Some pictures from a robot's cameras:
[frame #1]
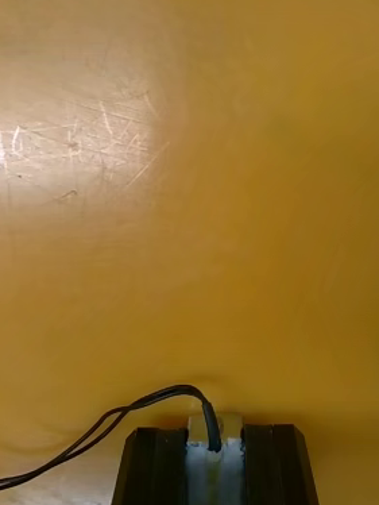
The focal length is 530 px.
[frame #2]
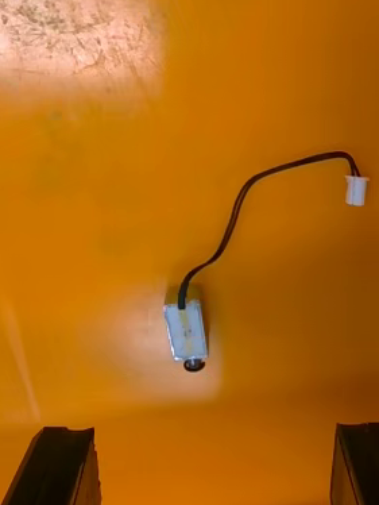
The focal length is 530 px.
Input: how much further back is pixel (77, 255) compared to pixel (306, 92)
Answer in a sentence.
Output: Pixel (77, 255) sits deeper in the scene than pixel (306, 92), by 0.021 metres.
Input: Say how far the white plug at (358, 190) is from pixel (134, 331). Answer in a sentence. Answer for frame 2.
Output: The 3D distance between the white plug at (358, 190) and pixel (134, 331) comes to 0.083 metres.
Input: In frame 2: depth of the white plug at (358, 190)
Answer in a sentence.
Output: The range from the camera to the white plug at (358, 190) is 0.148 metres.
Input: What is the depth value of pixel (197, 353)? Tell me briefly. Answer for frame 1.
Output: Judging by eye, pixel (197, 353) is 0.105 metres from the camera.
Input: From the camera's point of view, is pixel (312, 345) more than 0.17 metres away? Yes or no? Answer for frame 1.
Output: No
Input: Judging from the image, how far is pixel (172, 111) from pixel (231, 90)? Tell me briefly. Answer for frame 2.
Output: distance from pixel (172, 111) to pixel (231, 90) is roughly 0.017 metres
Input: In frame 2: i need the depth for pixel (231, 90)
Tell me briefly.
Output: The depth of pixel (231, 90) is 0.143 metres.
